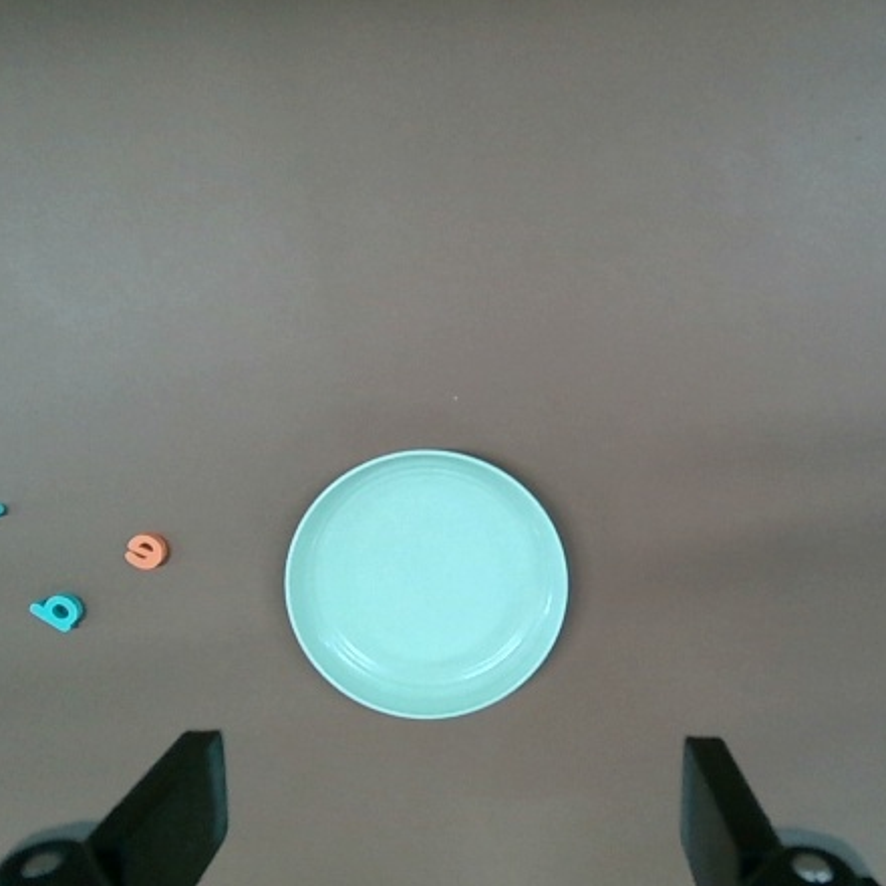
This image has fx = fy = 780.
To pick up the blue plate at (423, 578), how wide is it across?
Approximately 197 mm
